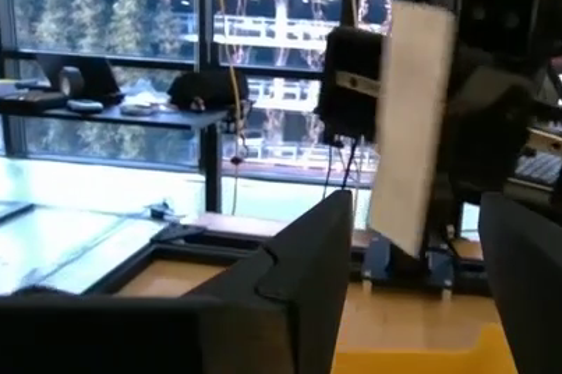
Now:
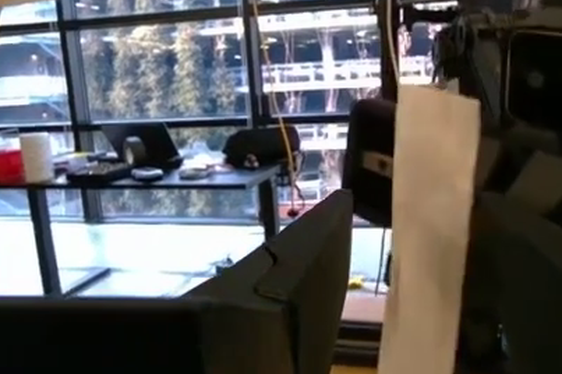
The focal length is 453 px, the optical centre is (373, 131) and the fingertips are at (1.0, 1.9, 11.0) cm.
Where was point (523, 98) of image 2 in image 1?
[468, 27]
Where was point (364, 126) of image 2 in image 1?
[339, 47]
